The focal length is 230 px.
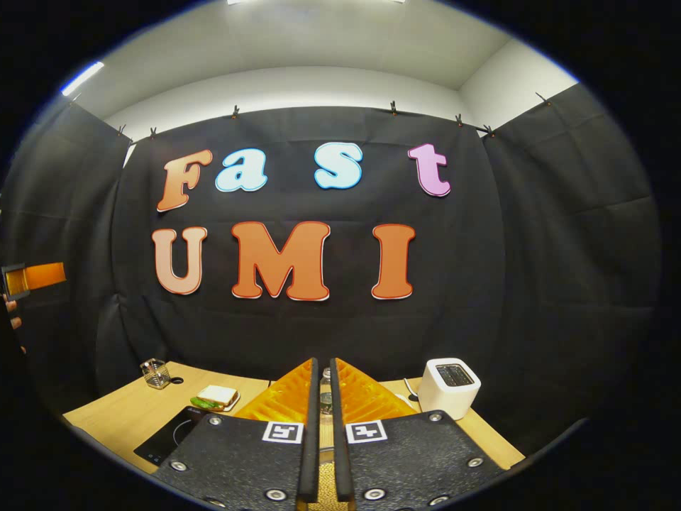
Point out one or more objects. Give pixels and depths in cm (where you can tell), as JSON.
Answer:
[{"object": "small clear glass cup", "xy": [154, 373]}, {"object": "sandwich", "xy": [215, 398], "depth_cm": 44.8}, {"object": "toaster", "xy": [449, 386], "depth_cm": 42.1}]

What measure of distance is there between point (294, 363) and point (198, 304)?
0.439 m

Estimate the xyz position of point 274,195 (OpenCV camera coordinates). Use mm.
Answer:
(-230, -244, 759)

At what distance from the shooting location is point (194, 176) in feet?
2.375

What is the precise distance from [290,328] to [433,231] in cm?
67.3

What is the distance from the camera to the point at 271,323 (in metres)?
0.752

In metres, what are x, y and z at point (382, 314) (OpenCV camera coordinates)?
(0.158, 0.245, 0.799)

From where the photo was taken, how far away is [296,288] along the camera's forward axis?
2.504 feet

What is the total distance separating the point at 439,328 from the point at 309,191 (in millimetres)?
779

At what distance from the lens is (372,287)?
0.796 meters

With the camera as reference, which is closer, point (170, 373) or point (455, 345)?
point (170, 373)

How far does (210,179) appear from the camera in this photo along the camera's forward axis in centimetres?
73.3

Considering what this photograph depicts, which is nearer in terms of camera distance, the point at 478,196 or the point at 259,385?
the point at 259,385

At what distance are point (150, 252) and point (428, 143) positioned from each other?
4.302 ft

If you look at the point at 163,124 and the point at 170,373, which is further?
the point at 163,124

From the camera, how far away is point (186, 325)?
698 millimetres

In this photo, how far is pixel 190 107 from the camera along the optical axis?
2.871 ft

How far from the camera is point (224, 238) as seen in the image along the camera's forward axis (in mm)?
726
